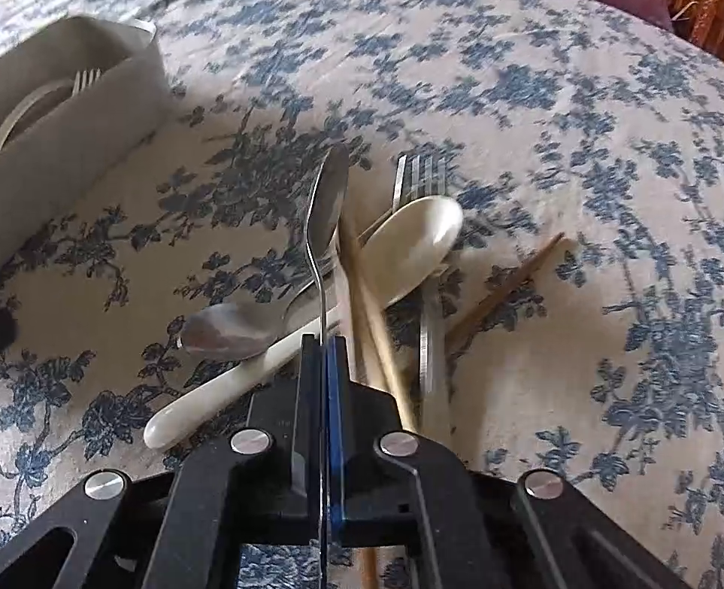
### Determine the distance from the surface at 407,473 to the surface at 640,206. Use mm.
About 235 millimeters.

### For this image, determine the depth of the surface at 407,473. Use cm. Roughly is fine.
About 8 centimeters.

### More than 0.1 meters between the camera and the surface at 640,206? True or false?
True.

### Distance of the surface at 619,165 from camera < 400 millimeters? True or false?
True.

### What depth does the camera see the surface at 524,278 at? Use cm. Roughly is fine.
About 20 centimeters.

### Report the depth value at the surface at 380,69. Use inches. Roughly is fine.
About 11 inches.

